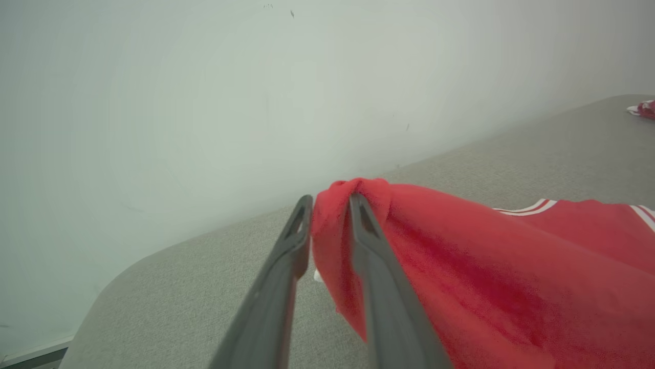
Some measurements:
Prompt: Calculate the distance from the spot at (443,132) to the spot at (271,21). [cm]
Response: around 41.8 cm

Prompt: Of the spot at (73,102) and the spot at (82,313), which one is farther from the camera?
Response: the spot at (82,313)

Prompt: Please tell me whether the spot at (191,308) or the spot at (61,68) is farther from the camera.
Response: the spot at (61,68)

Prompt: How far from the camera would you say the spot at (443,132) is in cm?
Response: around 56.1 cm

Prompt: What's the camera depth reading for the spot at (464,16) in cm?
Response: around 44.7 cm

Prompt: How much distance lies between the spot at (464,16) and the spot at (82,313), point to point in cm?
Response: around 104.3 cm

